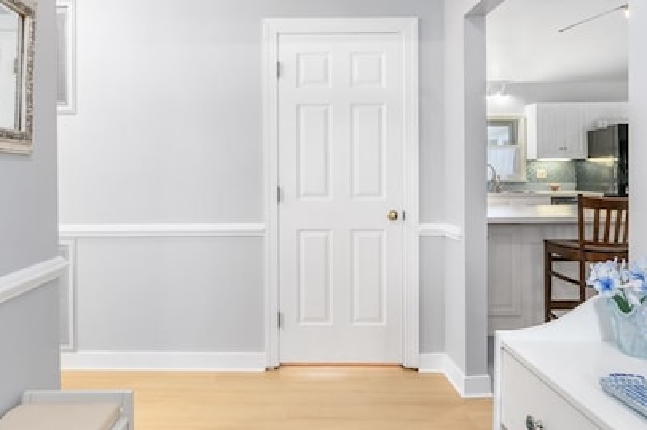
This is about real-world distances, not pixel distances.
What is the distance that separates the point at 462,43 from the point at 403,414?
2017 mm

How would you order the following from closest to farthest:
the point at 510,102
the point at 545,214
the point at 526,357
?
the point at 526,357
the point at 545,214
the point at 510,102

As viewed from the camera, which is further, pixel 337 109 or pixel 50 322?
pixel 337 109

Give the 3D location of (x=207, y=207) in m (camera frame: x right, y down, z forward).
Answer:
(-0.73, -0.05, 3.04)

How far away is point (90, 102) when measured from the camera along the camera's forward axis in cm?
291

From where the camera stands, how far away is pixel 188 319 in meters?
3.07

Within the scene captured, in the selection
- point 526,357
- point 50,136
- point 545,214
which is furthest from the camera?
point 545,214

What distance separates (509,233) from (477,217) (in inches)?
31.3

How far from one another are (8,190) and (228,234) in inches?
64.6

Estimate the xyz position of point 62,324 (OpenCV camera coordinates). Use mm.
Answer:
(-1640, 682, 3003)

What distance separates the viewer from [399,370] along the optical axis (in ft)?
10.4

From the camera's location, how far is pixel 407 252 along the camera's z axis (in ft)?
10.4

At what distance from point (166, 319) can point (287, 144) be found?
134 centimetres

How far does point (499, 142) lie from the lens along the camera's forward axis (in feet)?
23.4

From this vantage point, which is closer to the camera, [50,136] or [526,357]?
[526,357]

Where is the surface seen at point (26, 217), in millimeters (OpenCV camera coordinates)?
(-1005, 8, 1582)

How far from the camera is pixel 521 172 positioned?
7173 mm

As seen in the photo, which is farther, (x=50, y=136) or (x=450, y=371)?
(x=450, y=371)

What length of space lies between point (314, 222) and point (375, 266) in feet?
1.56

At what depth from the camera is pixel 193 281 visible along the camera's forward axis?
3.06 meters

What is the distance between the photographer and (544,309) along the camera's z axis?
3550 millimetres

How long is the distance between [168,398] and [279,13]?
7.73 feet

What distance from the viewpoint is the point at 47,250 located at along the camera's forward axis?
1.75 m
